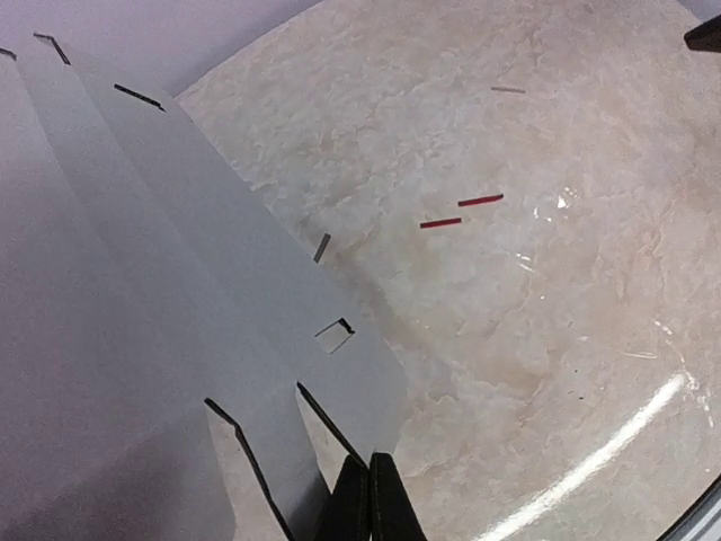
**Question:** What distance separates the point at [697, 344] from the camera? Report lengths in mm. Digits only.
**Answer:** 258

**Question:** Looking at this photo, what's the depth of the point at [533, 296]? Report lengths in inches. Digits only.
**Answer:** 11.9

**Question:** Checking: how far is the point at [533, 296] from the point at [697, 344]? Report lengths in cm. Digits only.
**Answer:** 16.8

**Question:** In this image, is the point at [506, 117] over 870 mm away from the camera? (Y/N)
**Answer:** N

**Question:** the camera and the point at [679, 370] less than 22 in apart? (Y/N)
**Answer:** Y

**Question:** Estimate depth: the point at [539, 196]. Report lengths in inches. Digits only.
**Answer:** 12.7

